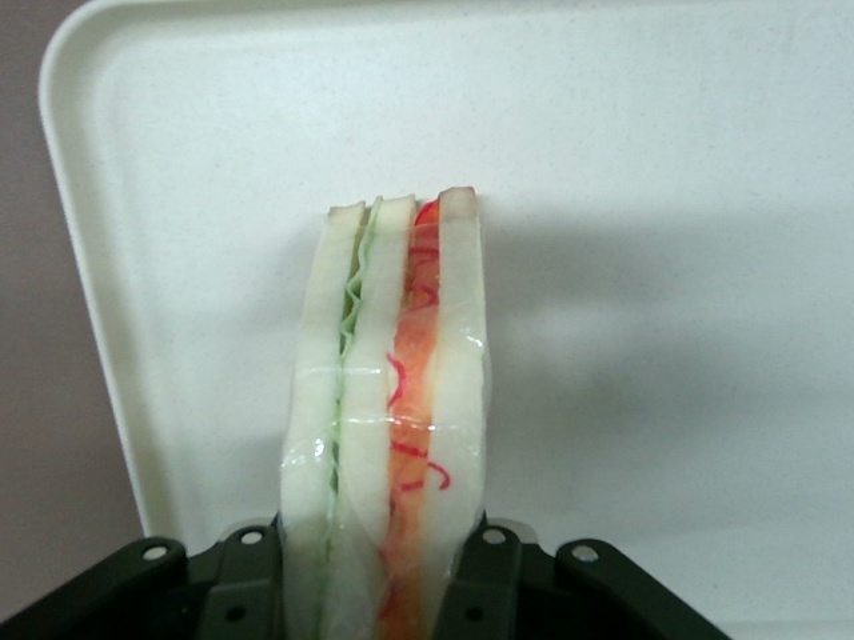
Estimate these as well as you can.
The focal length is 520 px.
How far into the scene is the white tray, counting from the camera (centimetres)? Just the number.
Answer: 17.3
